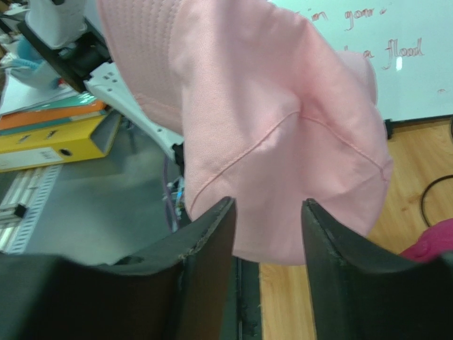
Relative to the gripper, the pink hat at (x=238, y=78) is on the left.
